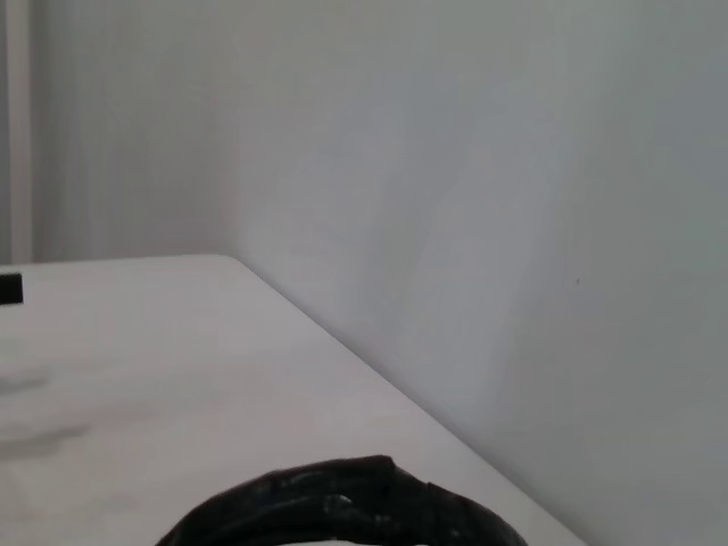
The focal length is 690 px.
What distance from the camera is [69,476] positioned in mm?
422

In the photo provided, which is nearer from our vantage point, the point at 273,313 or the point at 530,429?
the point at 530,429

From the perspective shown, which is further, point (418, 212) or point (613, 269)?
point (418, 212)

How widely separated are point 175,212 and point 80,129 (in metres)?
0.424

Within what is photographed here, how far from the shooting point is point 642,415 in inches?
16.94

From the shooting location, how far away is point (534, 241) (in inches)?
18.86

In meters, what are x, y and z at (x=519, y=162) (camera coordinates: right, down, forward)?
(0.103, -0.078, 0.481)

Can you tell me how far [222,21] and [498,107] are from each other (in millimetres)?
440

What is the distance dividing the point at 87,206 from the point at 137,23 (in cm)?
40.2

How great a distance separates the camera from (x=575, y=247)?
45.4cm

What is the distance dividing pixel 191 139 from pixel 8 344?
0.417 m

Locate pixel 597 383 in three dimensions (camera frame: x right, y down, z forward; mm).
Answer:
(147, 71, 452)

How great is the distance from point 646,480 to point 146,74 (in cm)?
85.4

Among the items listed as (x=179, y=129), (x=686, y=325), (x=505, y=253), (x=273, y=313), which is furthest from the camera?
(x=179, y=129)

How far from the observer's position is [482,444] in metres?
0.534

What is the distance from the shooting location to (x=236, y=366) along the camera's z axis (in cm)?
57.6

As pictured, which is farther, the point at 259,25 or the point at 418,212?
the point at 259,25

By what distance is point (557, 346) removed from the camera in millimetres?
473

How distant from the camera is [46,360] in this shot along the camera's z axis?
0.541m

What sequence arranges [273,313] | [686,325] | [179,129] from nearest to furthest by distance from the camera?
1. [686,325]
2. [273,313]
3. [179,129]

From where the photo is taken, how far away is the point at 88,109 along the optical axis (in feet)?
3.966

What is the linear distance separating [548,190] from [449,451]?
20.4 cm

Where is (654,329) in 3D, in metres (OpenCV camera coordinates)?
(0.170, 0.033, 0.418)
